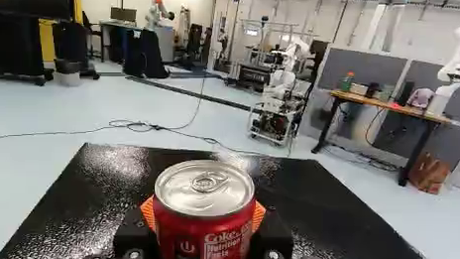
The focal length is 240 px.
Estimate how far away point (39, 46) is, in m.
3.50
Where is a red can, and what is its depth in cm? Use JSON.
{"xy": [194, 220], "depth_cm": 11.1}
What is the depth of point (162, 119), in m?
3.07
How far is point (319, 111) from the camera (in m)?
3.17
